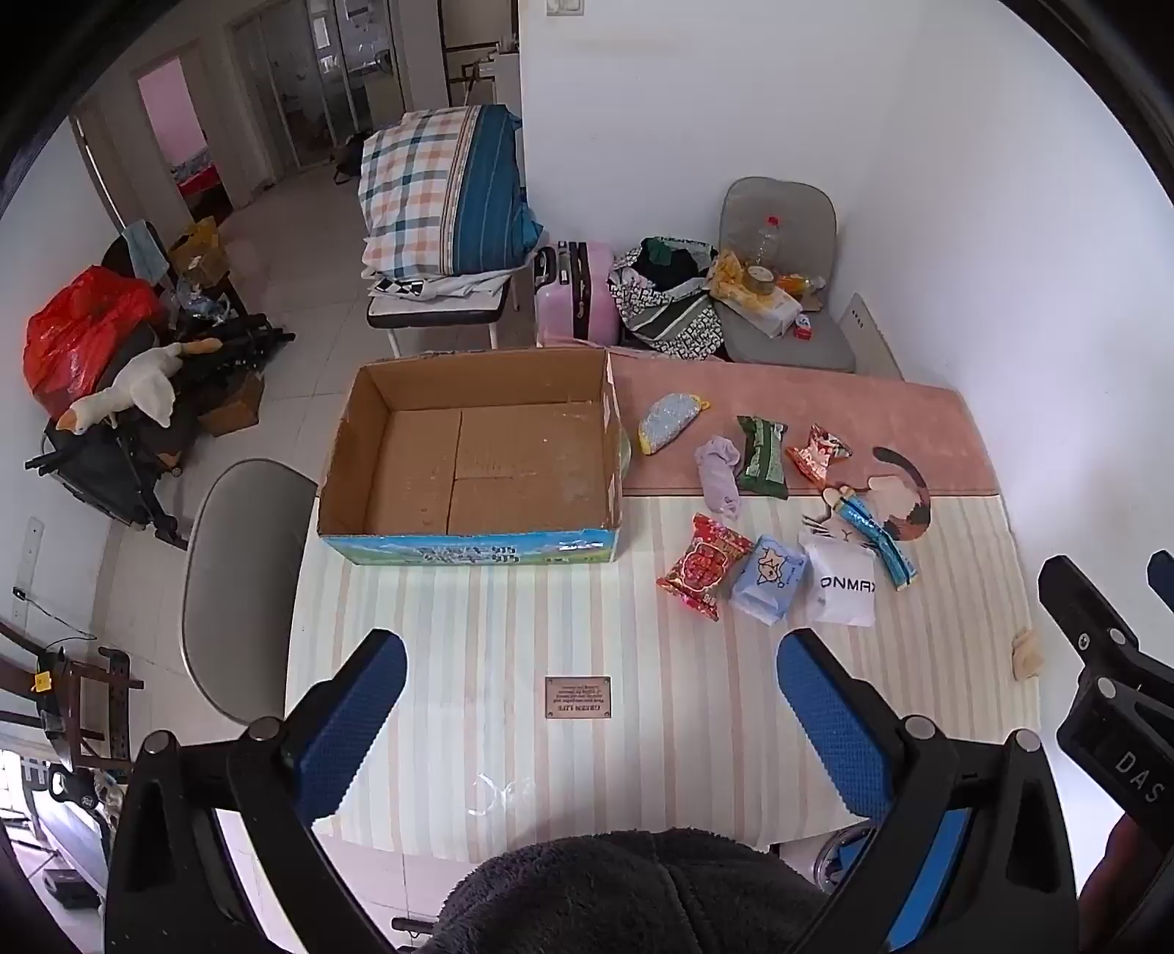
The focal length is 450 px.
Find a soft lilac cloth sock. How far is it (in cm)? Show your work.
Location: (715, 459)
Endpoints: (716, 513), (717, 436)
Apparent size = sqrt((717 - 716)^2 + (513 - 436)^2) = 77 px
Physical size: about 10.1 cm
Depth = focal length * physical size / apparent size = 450 * 10.1 / 77 = 59.0 cm
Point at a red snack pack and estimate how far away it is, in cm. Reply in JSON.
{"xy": [695, 577], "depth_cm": 51.9}
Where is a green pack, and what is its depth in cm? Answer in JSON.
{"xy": [764, 455], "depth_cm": 58.5}
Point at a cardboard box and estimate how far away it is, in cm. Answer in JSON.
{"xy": [238, 409], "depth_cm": 144.4}
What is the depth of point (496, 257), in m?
1.13
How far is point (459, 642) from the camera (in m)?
0.51
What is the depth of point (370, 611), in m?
0.52
